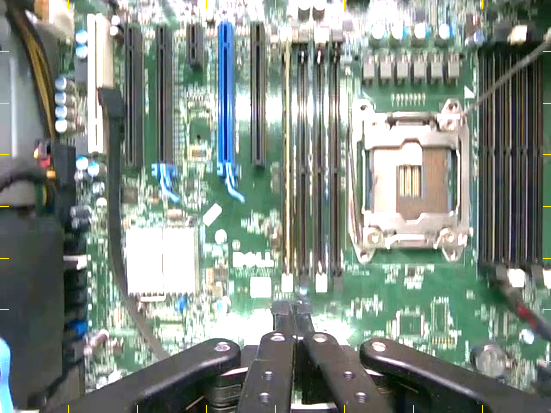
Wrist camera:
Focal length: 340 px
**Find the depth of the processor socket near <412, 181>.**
The range from the camera to the processor socket near <412, 181> is 21.5 cm.

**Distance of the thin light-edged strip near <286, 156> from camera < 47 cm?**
yes

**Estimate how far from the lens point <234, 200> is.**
The camera sees point <234, 200> at a depth of 22.2 cm.

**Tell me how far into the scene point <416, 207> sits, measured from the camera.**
Seen from the camera, point <416, 207> lies at a depth of 21.4 cm.

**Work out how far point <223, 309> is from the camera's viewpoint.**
Point <223, 309> appears at a camera distance of 22.3 cm.

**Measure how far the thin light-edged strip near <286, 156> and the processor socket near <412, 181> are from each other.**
The distance separating the thin light-edged strip near <286, 156> and the processor socket near <412, 181> is roughly 8.1 cm.

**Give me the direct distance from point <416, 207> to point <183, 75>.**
The segment joining point <416, 207> and point <183, 75> has a length of 17.4 cm.

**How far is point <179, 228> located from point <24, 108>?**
Measured in 3D, the distance from point <179, 228> to point <24, 108> is 12.0 cm.

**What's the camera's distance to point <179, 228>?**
Looking through the camera, point <179, 228> is about 22.3 cm away.

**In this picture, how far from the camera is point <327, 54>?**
The camera is separated from point <327, 54> by 21.1 cm.

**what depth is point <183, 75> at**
The z-distance from the camera to point <183, 75> is 22.3 cm.

